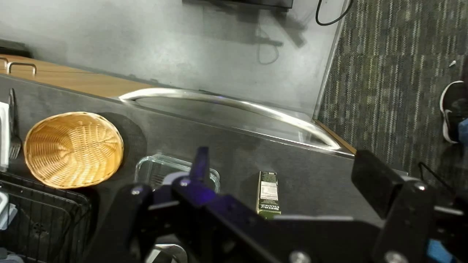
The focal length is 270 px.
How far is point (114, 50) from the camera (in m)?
1.487
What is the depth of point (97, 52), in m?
1.497
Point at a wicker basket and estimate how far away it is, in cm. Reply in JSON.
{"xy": [75, 149], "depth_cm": 62.2}
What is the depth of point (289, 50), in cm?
138.9
